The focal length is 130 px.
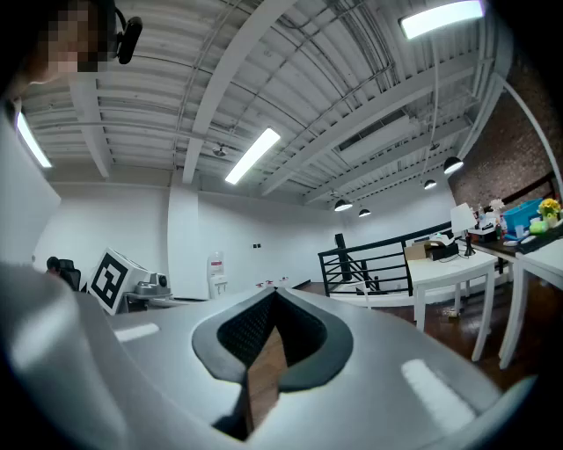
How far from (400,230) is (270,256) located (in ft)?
18.162

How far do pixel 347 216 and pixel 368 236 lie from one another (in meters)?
1.435

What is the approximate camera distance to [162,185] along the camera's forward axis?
2135 millimetres

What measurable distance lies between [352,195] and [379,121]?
389.7cm

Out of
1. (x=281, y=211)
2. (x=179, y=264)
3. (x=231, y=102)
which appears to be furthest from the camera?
(x=281, y=211)

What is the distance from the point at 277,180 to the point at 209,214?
5.606ft

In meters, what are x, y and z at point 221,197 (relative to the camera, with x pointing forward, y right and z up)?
(2.887, -1.293, 0.562)

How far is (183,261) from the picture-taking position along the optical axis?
6.566 ft

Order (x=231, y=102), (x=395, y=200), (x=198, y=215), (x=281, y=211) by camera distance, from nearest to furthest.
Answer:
(x=231, y=102)
(x=198, y=215)
(x=281, y=211)
(x=395, y=200)

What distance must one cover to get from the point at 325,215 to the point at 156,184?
18.317 feet

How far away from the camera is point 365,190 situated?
15.621 ft

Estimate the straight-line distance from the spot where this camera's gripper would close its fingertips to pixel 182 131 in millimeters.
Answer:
2312

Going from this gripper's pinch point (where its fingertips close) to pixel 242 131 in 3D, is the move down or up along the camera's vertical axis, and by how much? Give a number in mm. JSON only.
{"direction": "up", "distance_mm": 1520}

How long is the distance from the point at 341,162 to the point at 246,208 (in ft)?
8.998

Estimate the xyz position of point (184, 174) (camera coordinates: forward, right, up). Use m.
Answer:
(2.084, -1.727, 0.878)

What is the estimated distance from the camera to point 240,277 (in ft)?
8.899

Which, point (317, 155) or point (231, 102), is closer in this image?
point (231, 102)

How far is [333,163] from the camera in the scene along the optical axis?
10.270 feet

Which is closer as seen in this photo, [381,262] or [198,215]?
[198,215]

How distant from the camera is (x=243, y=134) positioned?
1.938 metres

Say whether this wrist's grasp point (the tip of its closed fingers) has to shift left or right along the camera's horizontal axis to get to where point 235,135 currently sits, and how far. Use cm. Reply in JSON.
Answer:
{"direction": "left", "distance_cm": 68.6}

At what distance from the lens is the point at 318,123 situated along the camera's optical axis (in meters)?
1.904

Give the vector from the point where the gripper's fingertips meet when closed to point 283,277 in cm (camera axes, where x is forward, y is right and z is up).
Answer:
(330.3, 17.5, -145.2)

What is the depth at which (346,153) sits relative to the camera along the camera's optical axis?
2.254 m

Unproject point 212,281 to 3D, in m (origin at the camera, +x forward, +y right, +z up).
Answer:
(2.156, -1.186, -1.099)

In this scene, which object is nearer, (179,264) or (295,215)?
(179,264)

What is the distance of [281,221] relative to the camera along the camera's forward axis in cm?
383.2
